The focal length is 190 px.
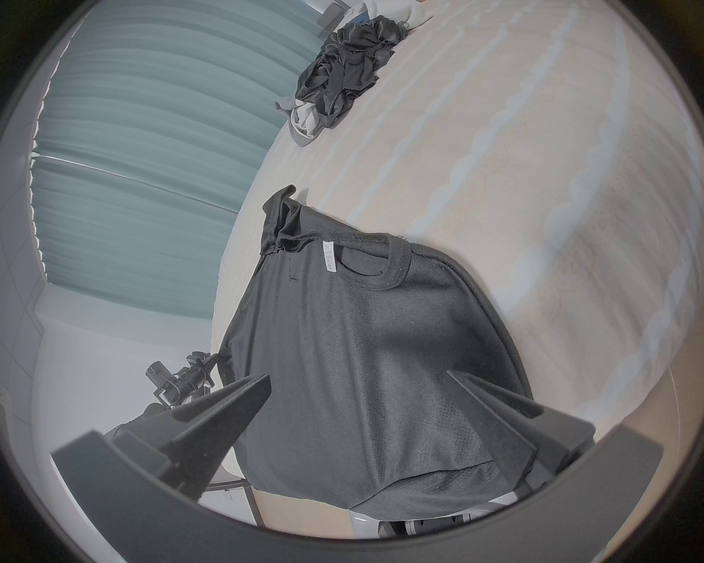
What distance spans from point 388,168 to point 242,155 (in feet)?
5.154

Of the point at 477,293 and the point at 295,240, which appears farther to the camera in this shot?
the point at 295,240

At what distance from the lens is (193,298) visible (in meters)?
1.925

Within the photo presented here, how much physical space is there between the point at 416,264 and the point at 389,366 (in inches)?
2.85

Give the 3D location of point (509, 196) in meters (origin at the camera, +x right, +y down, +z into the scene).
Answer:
(0.095, -0.051, 0.088)

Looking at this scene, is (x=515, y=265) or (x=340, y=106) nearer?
(x=515, y=265)

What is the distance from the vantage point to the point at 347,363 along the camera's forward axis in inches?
6.04

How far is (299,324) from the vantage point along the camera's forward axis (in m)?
0.221

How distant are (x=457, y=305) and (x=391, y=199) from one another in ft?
0.356

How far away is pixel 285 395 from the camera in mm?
218

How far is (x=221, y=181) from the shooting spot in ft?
4.030

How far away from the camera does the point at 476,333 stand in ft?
0.290

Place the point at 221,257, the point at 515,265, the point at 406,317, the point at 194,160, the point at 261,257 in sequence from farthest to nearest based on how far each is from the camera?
1. the point at 221,257
2. the point at 194,160
3. the point at 261,257
4. the point at 406,317
5. the point at 515,265

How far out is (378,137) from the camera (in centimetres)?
19.3

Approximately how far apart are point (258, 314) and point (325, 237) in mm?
237

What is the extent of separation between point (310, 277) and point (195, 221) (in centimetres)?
182.3

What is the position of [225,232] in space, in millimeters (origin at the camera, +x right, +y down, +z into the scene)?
(-1183, -463, 1552)

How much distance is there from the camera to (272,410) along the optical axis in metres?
0.236

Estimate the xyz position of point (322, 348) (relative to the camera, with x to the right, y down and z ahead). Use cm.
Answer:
(-2.9, 6.6, 18.2)

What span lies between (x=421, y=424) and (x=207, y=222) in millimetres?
1970

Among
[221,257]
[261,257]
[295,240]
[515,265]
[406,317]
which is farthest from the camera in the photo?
[221,257]

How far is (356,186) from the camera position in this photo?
202 millimetres

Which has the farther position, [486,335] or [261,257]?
[261,257]
